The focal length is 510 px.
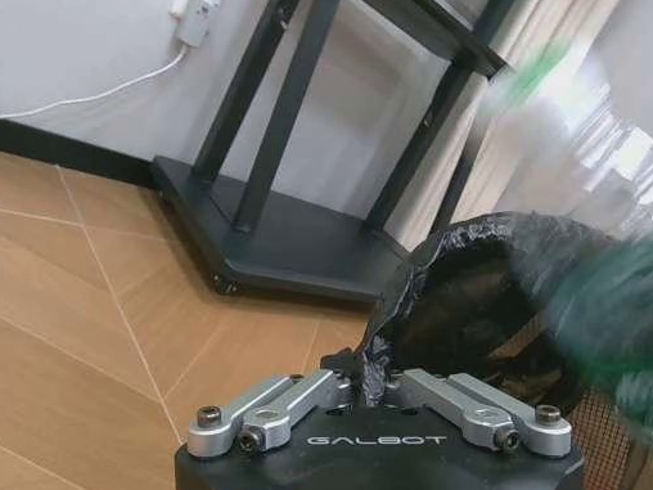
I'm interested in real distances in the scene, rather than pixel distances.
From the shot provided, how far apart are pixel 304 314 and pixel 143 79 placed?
0.551m

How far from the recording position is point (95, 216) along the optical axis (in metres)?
0.882

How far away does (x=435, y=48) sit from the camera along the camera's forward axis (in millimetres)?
1200

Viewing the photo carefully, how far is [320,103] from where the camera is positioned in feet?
4.102

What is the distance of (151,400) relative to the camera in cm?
56.2

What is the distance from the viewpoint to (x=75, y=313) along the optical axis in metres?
0.631

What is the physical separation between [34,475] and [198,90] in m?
0.823

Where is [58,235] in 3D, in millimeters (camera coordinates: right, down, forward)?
(-404, -13, 767)

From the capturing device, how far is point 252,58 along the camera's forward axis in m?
0.963

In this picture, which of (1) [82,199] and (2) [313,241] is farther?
(2) [313,241]

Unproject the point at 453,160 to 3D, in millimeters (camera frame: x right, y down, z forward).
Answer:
(349, -233, 1393)

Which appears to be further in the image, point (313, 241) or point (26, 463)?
point (313, 241)

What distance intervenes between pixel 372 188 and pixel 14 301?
1.068 metres

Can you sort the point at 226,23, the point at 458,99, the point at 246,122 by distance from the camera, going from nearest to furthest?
the point at 226,23 → the point at 246,122 → the point at 458,99

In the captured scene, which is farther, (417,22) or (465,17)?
(465,17)

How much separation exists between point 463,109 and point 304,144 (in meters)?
0.439

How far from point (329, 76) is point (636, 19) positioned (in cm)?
93.8

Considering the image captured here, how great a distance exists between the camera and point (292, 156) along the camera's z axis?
4.218 feet

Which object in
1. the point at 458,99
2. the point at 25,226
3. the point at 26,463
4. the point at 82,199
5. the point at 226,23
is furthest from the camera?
the point at 458,99

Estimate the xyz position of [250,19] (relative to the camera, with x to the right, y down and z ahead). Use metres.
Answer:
(-0.157, -0.463, 1.044)

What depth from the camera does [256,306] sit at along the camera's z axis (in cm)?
87.5

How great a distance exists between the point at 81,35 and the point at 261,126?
1.368 feet

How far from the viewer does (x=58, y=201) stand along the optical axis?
86.0 centimetres
